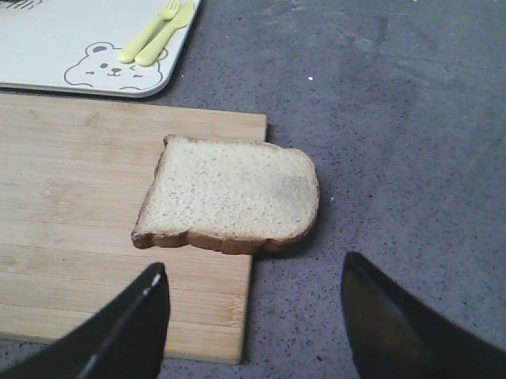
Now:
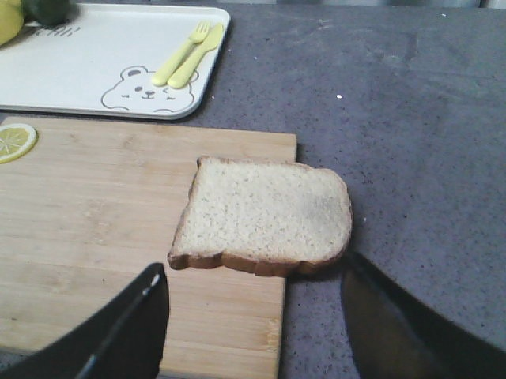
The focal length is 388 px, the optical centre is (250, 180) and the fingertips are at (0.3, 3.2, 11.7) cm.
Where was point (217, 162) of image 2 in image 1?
[185, 141]
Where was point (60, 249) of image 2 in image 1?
[17, 229]
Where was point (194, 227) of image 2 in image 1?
[160, 205]
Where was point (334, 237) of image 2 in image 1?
[300, 215]
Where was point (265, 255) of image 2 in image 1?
[231, 233]
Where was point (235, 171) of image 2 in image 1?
[203, 151]
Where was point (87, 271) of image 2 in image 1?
[46, 250]
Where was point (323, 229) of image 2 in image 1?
[291, 208]
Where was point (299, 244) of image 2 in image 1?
[266, 222]
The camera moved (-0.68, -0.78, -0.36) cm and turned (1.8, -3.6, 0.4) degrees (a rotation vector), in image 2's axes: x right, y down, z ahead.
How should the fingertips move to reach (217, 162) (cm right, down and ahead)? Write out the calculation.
Same point in image 1: (185, 141)
Lens distortion: small
With the camera's turn undone = (185, 141) rotated by (-1.8, 3.6, -0.4) degrees = (210, 154)
Shift in y = 154 - 162 = -8 px, too small to triangulate
Depth by eye ≈ 35.6 cm
Right of the camera = (x - centre x) * depth / focal length = (217 - 250) * 35.6 / 388 = -3.0 cm
Down from the camera = (y - centre y) * depth / focal length = (162 - 180) * 35.6 / 388 = -1.7 cm
From the fingertips = (right, down, depth) - fingertips = (-3.0, -1.7, 35.6) - (0.3, 3.2, 11.7) = (-3.3, -4.9, 23.9) cm
Would the fingertips close on that exact spot? no
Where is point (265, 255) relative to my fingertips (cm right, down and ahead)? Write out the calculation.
Same point in image 1: (231, 233)
Lens distortion: small
With the camera's turn undone = (231, 233) rotated by (-1.8, 3.6, -0.4) degrees = (256, 245)
Shift in y = 245 - 255 = -10 px
Pixels from centre = 245 - 180 = 65 px
Depth = (focal length * move down - pixels from centre * move ahead) / shift = (388 * (-0.78) - 65 * (-0.36)) / (-10) = (-302.64 - (-23.4)) / (-10) = -279.24 / (-10) = 27.9 cm
Right of the camera = (x - centre x) * depth / focal length = (265 - 250) * 27.9 / 388 = 1.1 cm
Down from the camera = (y - centre y) * depth / focal length = (255 - 180) * 27.9 / 388 = 5.4 cm
From the fingertips = (right, down, depth) - fingertips = (1.1, 5.4, 27.9) - (0.3, 3.2, 11.7) = (0.8, 2.2, 16.2) cm
Would the fingertips close on that exact spot? no
